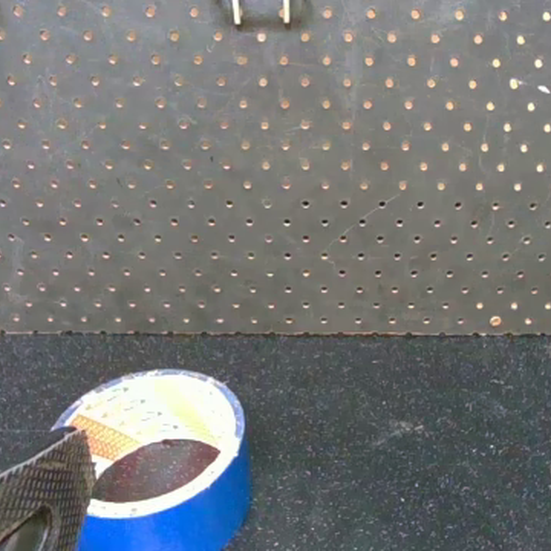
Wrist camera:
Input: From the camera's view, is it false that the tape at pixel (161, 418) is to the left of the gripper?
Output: No
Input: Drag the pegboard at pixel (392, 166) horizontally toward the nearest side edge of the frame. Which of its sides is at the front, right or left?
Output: Right
